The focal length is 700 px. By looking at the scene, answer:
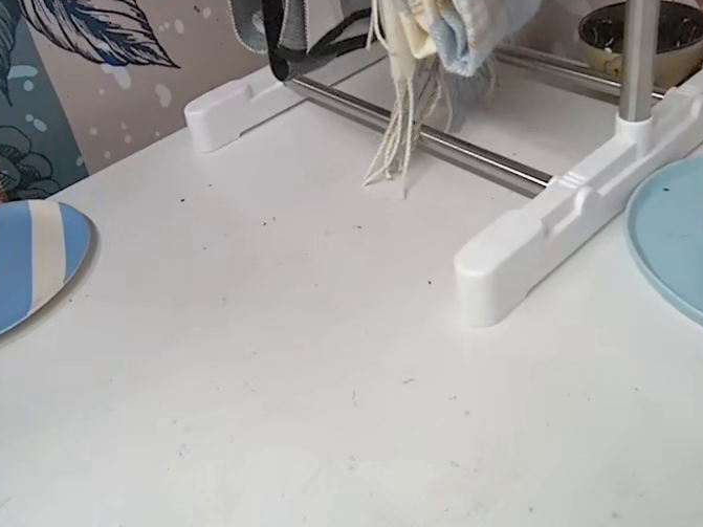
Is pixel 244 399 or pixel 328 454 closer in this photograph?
pixel 328 454

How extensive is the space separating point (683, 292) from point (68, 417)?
1.346 feet

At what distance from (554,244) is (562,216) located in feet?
0.06

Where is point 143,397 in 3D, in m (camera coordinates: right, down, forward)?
(-0.139, 0.081, 0.470)

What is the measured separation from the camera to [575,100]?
2.258ft

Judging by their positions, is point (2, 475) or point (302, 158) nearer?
point (2, 475)

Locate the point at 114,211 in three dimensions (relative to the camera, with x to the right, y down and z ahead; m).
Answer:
(-0.221, -0.047, 0.648)

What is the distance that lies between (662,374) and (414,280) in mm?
173

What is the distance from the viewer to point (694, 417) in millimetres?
408

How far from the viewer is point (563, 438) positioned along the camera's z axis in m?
0.41

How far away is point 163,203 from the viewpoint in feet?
2.13

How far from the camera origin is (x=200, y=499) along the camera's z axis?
1.336ft

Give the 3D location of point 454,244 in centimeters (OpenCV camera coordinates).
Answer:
(7.9, -1.5, 54.8)

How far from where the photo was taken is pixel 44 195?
0.75 meters

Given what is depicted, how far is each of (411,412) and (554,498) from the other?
0.306ft

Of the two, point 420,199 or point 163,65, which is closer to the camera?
point 420,199

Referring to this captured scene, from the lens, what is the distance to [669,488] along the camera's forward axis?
0.38 meters

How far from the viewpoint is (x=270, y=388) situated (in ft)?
1.52

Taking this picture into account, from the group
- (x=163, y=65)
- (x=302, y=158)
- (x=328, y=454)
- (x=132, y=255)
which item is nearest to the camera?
(x=328, y=454)

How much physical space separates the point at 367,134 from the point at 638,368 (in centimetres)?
34.8

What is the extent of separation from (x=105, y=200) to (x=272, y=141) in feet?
0.56

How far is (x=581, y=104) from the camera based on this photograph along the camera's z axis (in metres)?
0.68

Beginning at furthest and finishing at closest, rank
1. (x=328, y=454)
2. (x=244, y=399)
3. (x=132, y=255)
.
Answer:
(x=132, y=255), (x=244, y=399), (x=328, y=454)
